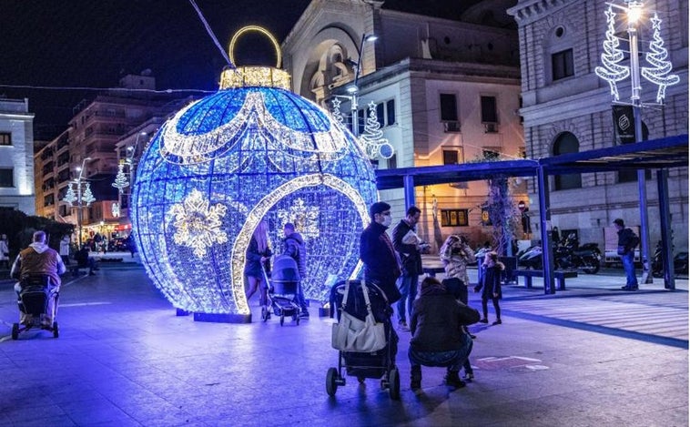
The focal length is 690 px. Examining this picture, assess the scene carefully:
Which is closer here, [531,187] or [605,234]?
[605,234]

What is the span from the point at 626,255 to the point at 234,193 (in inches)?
400

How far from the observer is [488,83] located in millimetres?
39875

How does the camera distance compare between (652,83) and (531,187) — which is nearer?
(652,83)

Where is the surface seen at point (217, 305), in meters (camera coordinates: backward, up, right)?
(-12.43, -1.66, -2.30)

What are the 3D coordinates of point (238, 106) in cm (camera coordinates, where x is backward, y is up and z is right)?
(-1249, 194, -192)

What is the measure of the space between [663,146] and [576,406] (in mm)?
7706

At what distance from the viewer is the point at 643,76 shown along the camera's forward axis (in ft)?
86.9

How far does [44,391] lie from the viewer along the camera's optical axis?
24.0 ft

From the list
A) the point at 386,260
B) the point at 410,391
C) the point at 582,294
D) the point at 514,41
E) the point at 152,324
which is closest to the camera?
the point at 410,391

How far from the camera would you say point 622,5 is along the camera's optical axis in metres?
27.8

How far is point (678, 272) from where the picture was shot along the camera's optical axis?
21391 millimetres

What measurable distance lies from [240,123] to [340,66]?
108ft

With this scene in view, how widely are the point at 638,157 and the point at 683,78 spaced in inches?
527

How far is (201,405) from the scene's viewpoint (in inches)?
261

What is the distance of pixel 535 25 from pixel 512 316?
23.2 m

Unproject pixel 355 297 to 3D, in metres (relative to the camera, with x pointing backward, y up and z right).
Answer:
(-7.02, -0.85, 0.11)

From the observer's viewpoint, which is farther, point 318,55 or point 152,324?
point 318,55

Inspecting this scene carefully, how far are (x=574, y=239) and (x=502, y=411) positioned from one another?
22.8 metres

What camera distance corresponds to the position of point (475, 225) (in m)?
39.3

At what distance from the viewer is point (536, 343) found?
9586mm

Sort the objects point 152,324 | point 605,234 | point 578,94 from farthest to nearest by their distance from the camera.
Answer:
point 578,94 > point 605,234 > point 152,324

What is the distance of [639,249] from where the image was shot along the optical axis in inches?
918
